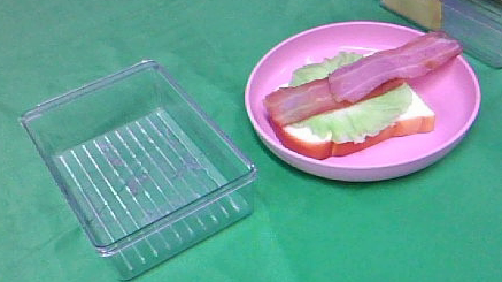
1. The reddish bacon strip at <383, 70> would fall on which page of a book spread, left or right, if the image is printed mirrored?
left
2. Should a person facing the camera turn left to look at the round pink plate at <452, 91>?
yes
